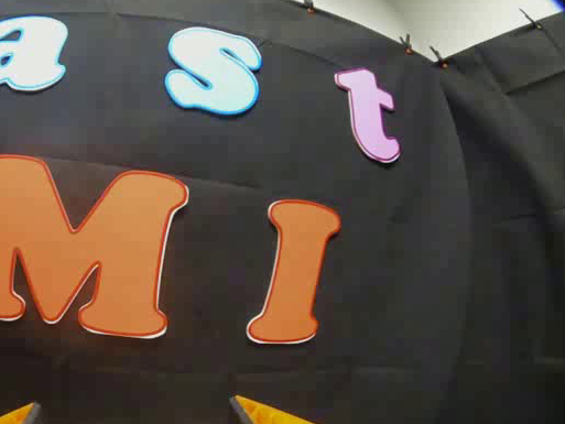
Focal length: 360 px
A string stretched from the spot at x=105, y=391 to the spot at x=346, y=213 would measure 592 millimeters.
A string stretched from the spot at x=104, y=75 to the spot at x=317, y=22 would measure 561 millimeters.
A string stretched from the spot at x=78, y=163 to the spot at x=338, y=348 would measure 645 millimeters.
